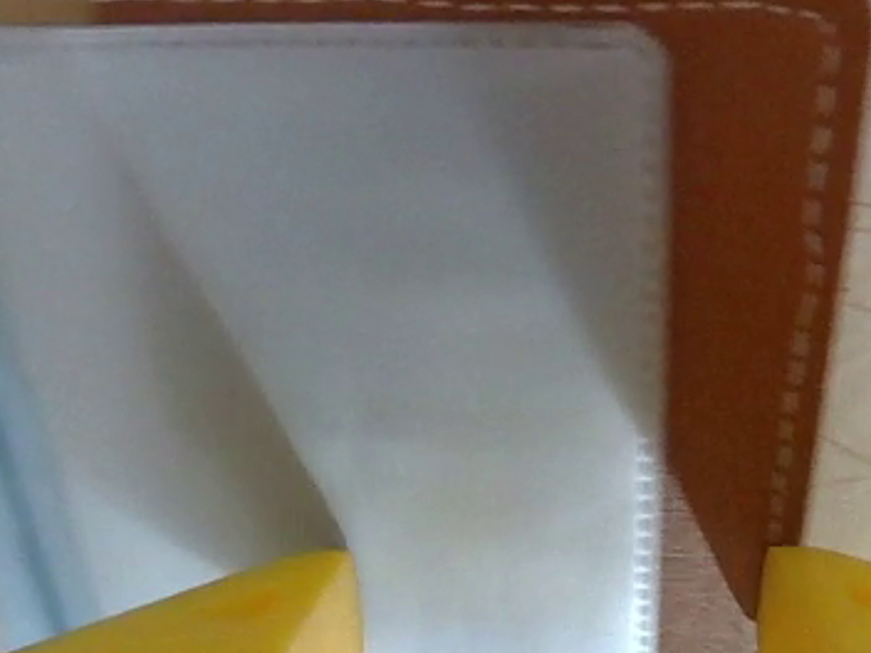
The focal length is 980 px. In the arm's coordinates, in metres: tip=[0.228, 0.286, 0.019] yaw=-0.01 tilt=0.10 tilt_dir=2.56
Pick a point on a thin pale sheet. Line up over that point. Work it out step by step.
Thin pale sheet: pixel (243, 243)
Spot straight below the gripper: (561, 564)
Gap right in the image ≈ -0.026 m
Gap up in the image ≈ 0.036 m
Image right, in the arm's axes = (cos(yaw), sin(yaw)) = (cos(-0.01), sin(-0.01)) = (1.000, -0.010)
Image up, in the arm's axes = (-sin(yaw), cos(yaw)) = (0.010, 1.000)
Move = gap right * image right + gap up * image up = -0.026 * (1.000, -0.010) + 0.036 * (0.010, 1.000) = (-0.026, 0.036) m
Goal = tip + move = (0.228, 0.286) + (-0.026, 0.036) = (0.202, 0.322) m
Length of the move = sqrt((-0.026)^2 + 0.036^2) = 0.044 m
Lined up already (within 0.02 m)? 0.044 >= 0.02, so no
